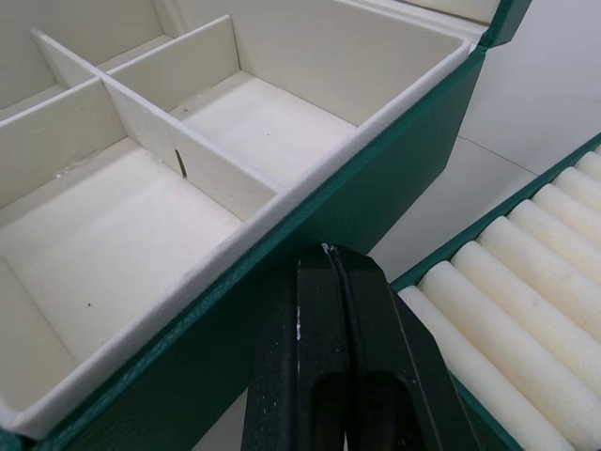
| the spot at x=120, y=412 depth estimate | 7 centimetres |
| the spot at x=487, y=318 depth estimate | 11 centimetres |
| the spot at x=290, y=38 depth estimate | 17 centimetres |
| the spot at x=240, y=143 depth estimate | 18 centimetres |
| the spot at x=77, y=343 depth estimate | 13 centimetres |
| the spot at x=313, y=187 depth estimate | 9 centimetres |
